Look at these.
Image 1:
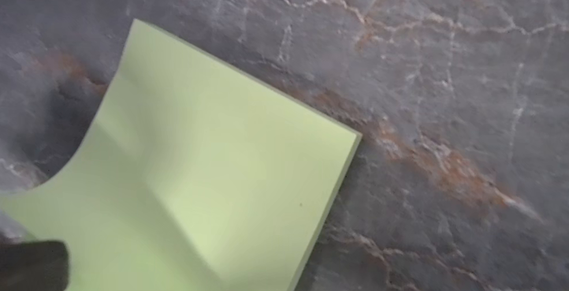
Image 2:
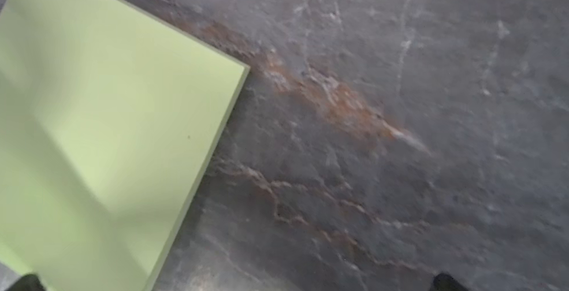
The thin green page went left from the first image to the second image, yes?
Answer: yes
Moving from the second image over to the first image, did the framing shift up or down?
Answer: up
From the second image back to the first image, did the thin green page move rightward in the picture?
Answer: yes
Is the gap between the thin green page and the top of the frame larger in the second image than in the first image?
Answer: no
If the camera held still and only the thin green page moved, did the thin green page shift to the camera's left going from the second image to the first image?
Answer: no
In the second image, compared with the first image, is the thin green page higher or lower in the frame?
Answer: higher
